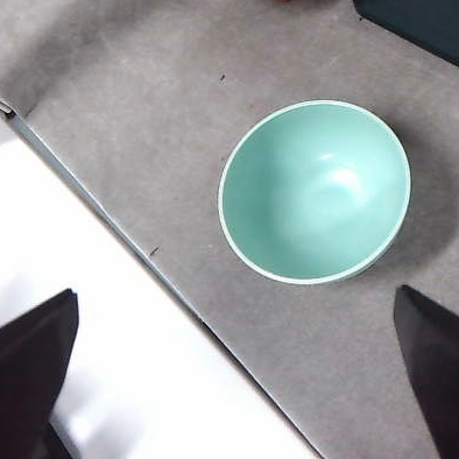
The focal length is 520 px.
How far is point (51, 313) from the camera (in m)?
0.107
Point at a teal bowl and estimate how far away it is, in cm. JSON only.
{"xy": [316, 182], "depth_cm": 37.4}
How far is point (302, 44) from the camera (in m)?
0.429
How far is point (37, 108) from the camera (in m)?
0.525
